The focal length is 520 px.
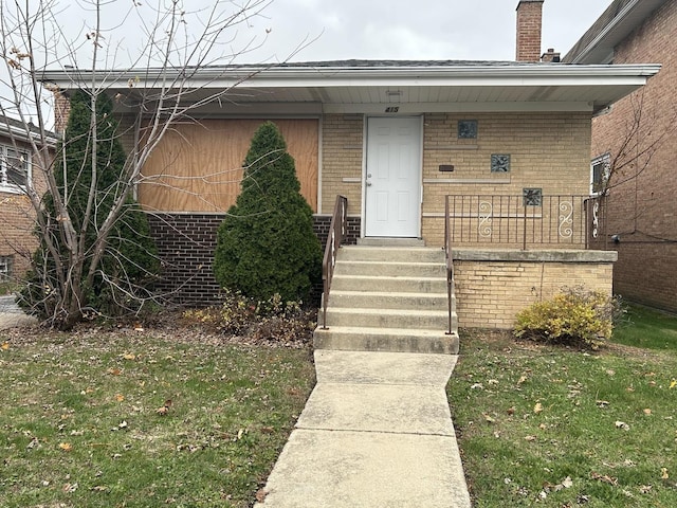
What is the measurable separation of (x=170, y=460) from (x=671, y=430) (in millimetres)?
3508

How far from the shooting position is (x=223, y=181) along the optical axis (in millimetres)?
8945

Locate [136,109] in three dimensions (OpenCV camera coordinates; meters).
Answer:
(-3.44, -2.46, 8.91)

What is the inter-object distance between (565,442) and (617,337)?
4.37 meters

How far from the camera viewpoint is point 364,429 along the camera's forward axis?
3781mm

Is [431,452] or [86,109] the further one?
[86,109]

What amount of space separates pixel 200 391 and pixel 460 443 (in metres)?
2.26

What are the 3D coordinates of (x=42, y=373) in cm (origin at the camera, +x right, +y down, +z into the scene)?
(-280, 113, 494)

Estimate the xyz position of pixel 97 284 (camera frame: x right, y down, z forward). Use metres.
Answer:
(-3.33, 0.42, 7.23)

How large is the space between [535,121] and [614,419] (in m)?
5.85

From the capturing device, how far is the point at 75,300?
6699 millimetres

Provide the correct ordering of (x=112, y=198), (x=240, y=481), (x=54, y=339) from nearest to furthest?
(x=240, y=481), (x=54, y=339), (x=112, y=198)

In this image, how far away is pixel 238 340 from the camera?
649 centimetres

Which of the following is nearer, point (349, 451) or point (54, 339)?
point (349, 451)

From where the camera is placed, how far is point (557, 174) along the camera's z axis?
28.2ft

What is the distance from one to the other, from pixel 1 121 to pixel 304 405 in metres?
11.9

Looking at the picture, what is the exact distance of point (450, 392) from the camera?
15.3ft

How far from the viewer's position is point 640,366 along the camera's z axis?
5.51 m

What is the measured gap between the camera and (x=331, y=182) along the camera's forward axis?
8.88 metres

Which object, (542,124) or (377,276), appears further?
(542,124)

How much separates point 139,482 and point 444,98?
731cm

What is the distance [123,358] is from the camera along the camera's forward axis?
547 centimetres

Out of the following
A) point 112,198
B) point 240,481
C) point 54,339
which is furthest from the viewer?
point 112,198
